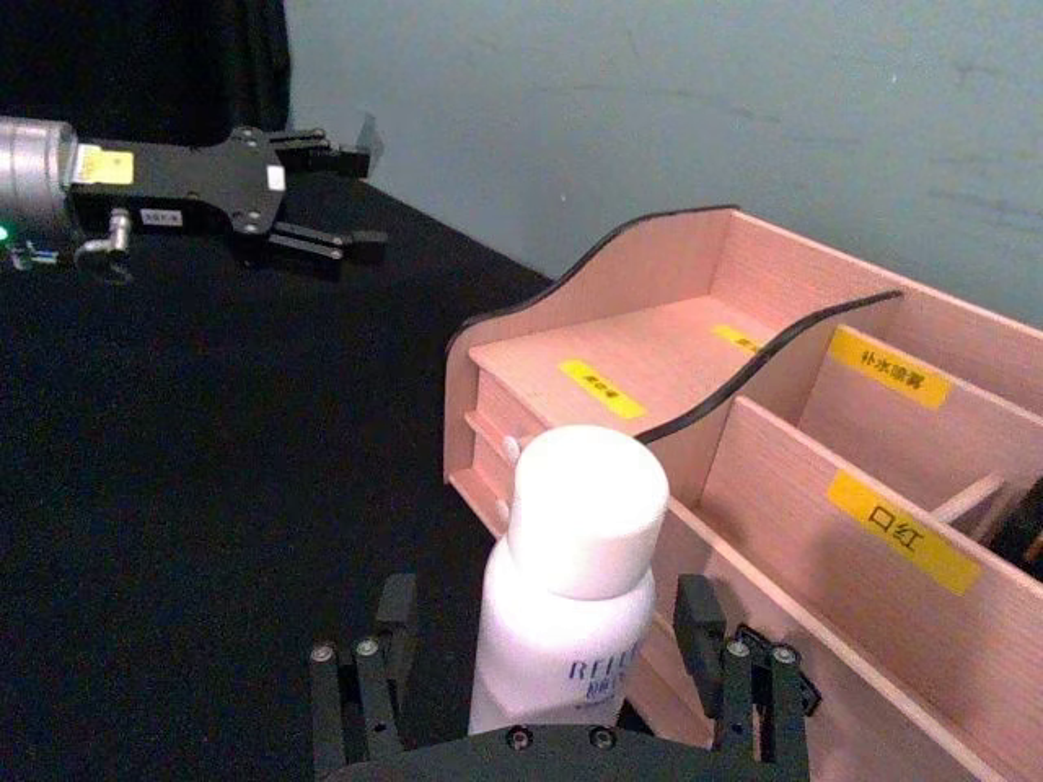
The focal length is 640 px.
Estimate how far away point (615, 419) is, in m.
0.273
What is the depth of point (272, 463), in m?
0.352
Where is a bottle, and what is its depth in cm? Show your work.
Location: (571, 585)
Edge pixels: (484, 573), (654, 595)
Size in the image = sqrt((654 - 484)^2 + (595 - 573)^2) = 171 px
Actual size: about 4.2 cm
Depth = focal length * actual size / size in the image = 640 * 4.2 / 171 = 15.7 cm
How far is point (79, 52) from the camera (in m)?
0.763
